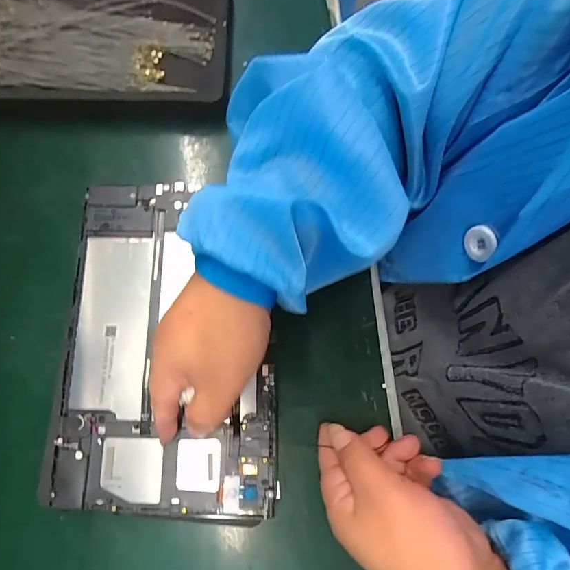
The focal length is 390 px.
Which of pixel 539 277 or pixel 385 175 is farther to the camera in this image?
pixel 539 277

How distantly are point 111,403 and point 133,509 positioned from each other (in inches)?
2.85

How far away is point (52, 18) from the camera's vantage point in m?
0.382

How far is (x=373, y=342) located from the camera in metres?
0.313

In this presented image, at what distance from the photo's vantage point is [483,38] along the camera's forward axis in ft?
0.687

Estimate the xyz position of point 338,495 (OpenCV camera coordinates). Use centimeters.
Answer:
(3.1, 12.7, 22.3)

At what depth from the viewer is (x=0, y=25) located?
14.79 inches

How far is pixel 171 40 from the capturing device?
1.269ft

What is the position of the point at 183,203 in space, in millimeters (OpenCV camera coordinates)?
(-82, -61, 310)

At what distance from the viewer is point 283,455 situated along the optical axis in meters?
0.277

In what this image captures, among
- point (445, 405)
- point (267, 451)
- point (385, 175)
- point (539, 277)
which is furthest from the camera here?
point (445, 405)

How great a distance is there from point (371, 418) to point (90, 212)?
10.49 inches

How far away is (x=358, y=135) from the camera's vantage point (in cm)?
19.4

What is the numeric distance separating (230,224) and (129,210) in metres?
0.152

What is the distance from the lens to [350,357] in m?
0.307

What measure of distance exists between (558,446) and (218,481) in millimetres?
191

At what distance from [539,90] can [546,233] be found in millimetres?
63

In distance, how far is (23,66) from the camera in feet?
1.181

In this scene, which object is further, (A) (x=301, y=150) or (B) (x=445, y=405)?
(B) (x=445, y=405)

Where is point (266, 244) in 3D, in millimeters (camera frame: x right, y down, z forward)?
(-11, -18, 196)

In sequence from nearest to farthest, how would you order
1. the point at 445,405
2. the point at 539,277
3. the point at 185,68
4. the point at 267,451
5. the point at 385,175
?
the point at 385,175, the point at 539,277, the point at 267,451, the point at 445,405, the point at 185,68

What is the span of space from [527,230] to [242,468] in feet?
0.677

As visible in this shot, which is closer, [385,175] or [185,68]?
[385,175]
